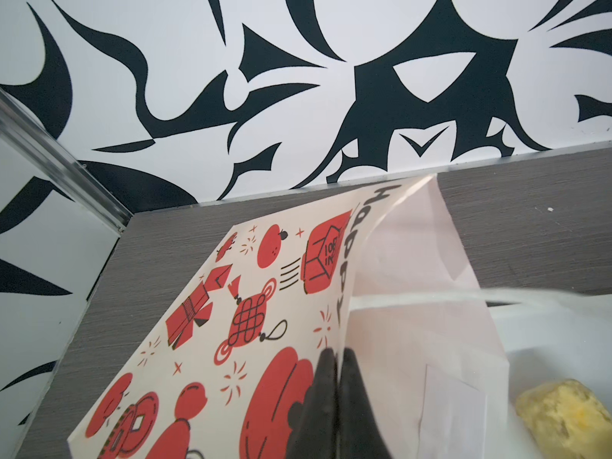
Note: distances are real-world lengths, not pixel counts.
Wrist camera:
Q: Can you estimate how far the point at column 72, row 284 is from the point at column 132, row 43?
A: roughly 372 mm
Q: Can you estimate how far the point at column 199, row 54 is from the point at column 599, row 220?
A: roughly 598 mm
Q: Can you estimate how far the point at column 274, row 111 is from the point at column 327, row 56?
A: roughly 109 mm
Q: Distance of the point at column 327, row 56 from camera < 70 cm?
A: yes
